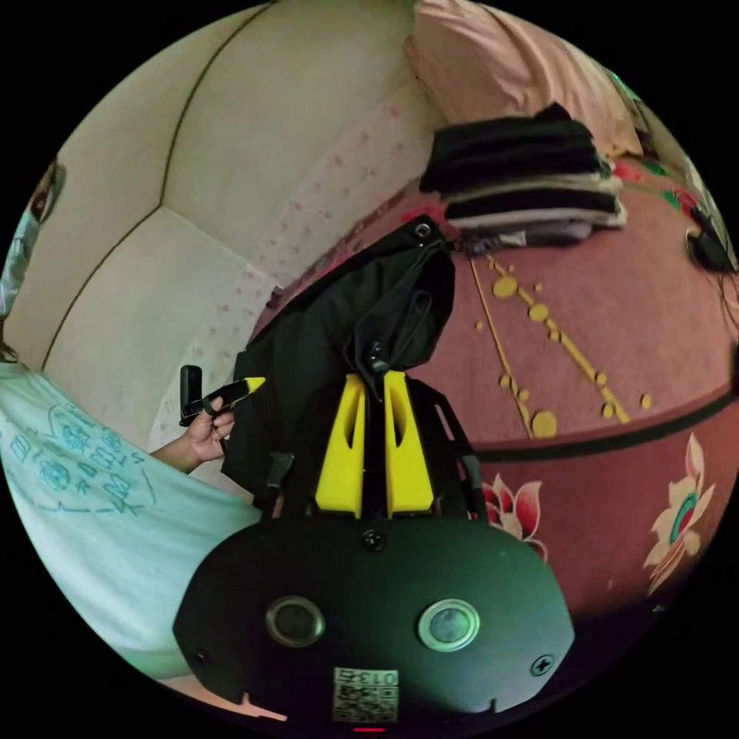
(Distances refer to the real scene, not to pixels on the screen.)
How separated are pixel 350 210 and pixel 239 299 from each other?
1.27 m

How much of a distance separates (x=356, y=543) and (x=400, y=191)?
1656 millimetres

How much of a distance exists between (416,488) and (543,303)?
0.37m

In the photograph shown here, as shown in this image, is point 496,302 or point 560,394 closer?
point 560,394

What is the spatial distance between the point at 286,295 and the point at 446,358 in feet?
6.42

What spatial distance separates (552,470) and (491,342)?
0.700 feet

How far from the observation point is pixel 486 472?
244 millimetres

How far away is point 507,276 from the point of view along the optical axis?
342 millimetres

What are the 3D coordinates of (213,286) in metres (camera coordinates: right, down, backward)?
(-1.439, -0.810, -1.552)

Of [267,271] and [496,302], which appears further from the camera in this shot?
[267,271]

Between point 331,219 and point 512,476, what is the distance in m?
1.82

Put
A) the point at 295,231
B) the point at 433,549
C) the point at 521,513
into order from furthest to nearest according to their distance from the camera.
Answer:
the point at 295,231, the point at 521,513, the point at 433,549

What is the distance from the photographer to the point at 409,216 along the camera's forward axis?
0.81 metres

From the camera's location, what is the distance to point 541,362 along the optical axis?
0.25 m

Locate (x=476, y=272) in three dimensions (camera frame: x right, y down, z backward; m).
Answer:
(0.228, -0.226, -0.407)

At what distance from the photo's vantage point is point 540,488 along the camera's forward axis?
187mm

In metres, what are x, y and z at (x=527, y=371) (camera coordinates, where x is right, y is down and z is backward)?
(0.221, -0.006, -0.258)

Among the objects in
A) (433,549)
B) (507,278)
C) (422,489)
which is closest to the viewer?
(433,549)

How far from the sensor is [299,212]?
4.336 ft

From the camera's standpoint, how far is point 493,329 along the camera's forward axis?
32.6 cm

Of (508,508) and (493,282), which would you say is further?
(493,282)

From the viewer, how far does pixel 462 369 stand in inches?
13.36

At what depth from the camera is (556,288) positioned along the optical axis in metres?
0.26
